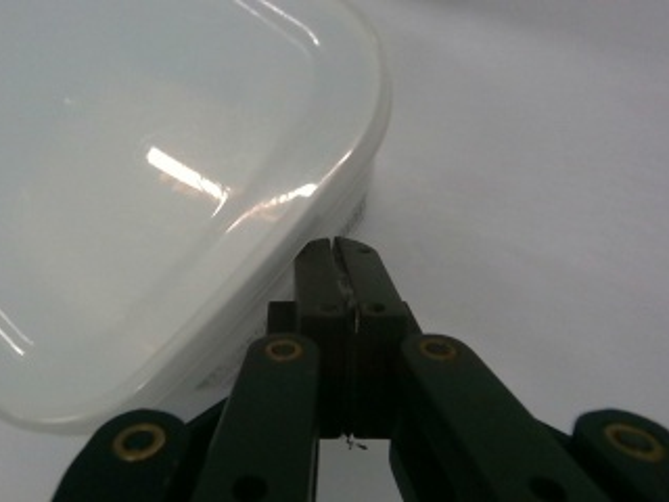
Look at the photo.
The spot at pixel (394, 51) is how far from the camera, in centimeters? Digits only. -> 17.5
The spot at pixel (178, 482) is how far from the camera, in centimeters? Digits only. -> 5.1
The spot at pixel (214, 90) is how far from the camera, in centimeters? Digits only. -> 17.5
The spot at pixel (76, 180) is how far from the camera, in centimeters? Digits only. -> 17.0
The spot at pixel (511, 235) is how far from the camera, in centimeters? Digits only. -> 15.4
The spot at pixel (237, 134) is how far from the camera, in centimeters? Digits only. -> 16.8
